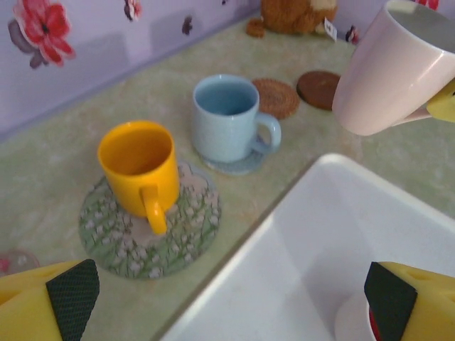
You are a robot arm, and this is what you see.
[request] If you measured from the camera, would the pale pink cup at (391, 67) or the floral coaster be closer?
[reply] the pale pink cup
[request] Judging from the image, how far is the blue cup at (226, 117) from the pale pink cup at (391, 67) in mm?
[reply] 186 millimeters
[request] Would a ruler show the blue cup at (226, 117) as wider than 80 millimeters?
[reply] yes
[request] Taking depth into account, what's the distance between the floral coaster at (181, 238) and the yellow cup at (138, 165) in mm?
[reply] 113 millimeters
